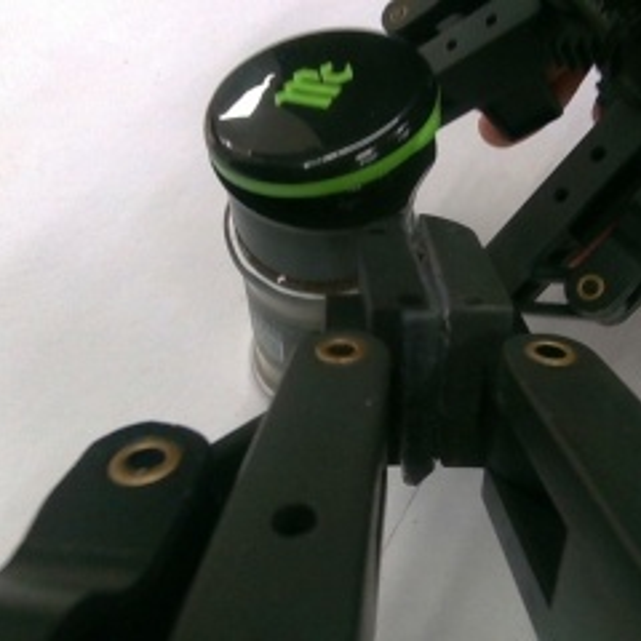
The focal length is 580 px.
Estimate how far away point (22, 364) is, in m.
0.184
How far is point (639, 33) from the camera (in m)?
0.108
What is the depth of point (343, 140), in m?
0.091
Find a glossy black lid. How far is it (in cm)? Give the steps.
Position in the image: (324, 113)
Edge pixels: (209, 114), (436, 114)
Apparent size = 436 - 209 = 227 px
Real size: about 3.8 cm
Distance = focal length * real size / apparent size = 580 * 3.8 / 227 = 9.7 cm
